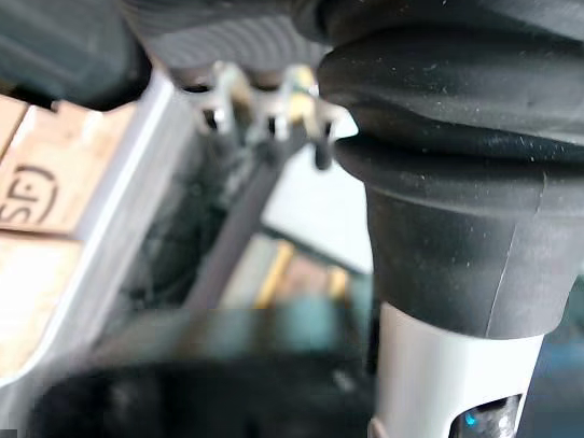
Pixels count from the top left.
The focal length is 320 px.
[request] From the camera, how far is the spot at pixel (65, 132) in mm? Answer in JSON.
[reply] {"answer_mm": 413}
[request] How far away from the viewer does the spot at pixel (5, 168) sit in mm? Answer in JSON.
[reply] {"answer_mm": 361}
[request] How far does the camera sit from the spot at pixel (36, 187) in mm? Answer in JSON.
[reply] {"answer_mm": 412}
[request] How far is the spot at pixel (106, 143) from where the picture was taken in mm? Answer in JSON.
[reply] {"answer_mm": 476}
